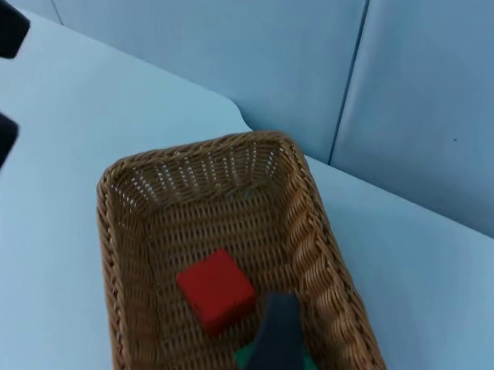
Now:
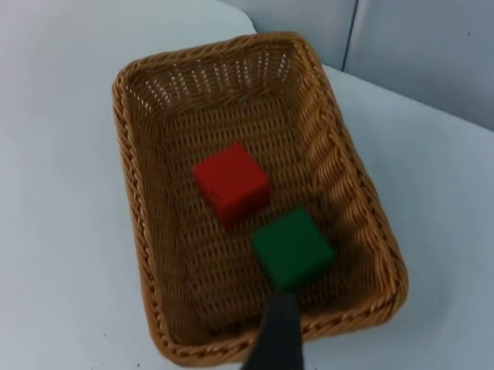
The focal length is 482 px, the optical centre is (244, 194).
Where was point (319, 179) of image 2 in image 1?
[306, 284]
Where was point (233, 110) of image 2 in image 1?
[219, 205]
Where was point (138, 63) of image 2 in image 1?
[125, 161]
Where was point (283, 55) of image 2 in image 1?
[271, 153]
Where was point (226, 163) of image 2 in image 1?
[211, 271]
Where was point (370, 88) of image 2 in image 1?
[357, 183]
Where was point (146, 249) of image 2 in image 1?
[124, 369]
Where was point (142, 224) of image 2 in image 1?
[121, 341]
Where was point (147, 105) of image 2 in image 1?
[132, 201]
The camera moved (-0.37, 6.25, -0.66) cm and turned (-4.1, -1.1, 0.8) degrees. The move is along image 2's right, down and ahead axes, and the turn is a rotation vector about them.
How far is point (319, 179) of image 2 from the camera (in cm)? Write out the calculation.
In image 1: (306, 284)
Lens distortion: small
Without the rotation = (306, 284) rotated by (4.1, 1.1, -0.8) degrees = (316, 248)
Parallax in y = 248 − 179 = 69 px
Pixels from centre = 248 − 194 = 54 px
Depth = (focal length × move down − pixels from centre × move ahead) ÷ parallax = (482 × 6.25 − 54 × (-0.66)) ÷ 69 = (3012.5 − (-35.64)) ÷ 69 = 3048.14 ÷ 69 = 44.2 cm
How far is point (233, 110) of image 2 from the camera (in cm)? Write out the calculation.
In image 1: (219, 205)
Lens distortion: small
Without the rotation = (219, 205) rotated by (4.1, 1.1, -0.8) degrees = (228, 171)
Parallax in y = 171 − 110 = 61 px
Pixels from centre = 171 − 194 = -23 px
Depth = (focal length × move down − pixels from centre × move ahead) ÷ parallax = (482 × 6.25 − (-23) × (-0.66)) ÷ 61 = (3012.5 − 15.18) ÷ 61 = 2997.32 ÷ 61 = 49.1 cm
